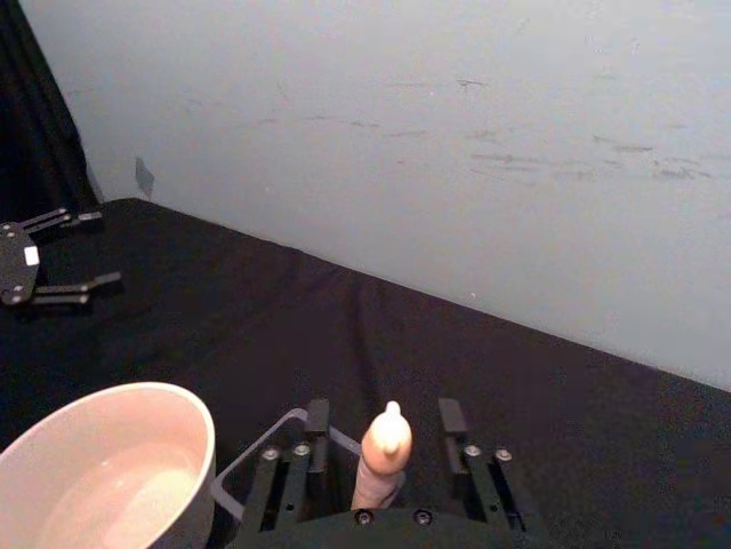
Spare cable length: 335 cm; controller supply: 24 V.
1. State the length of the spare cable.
335 cm
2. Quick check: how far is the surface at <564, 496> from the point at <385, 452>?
roughly 21.4 centimetres
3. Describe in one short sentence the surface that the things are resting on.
They are on a surface covered with black cloth.
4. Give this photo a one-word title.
Robotics
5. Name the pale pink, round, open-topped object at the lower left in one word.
Bowl
